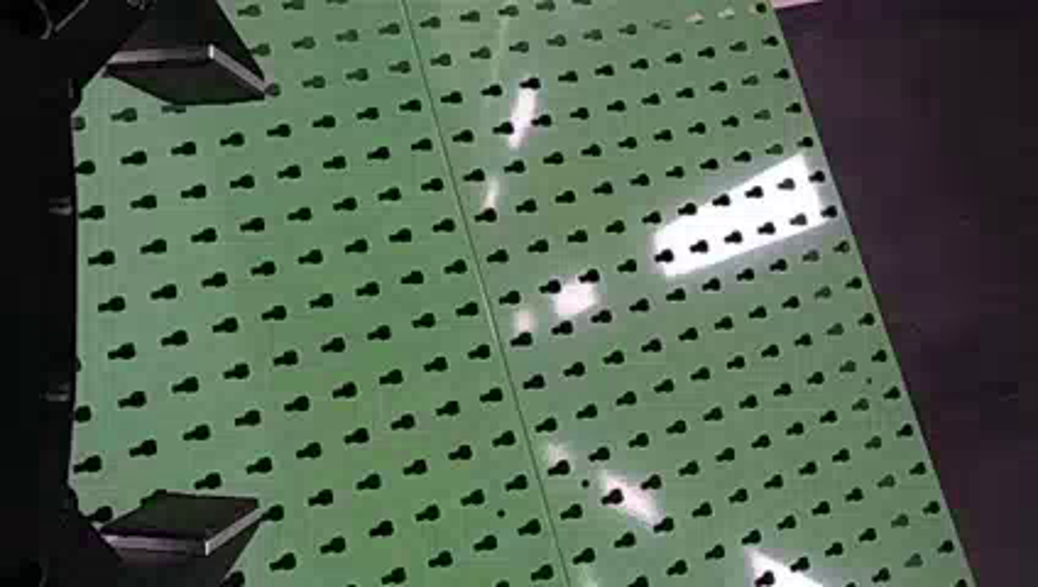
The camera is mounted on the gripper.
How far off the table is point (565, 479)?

Its height is 0.0 centimeters.

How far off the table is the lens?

It's 56.1 centimeters up.

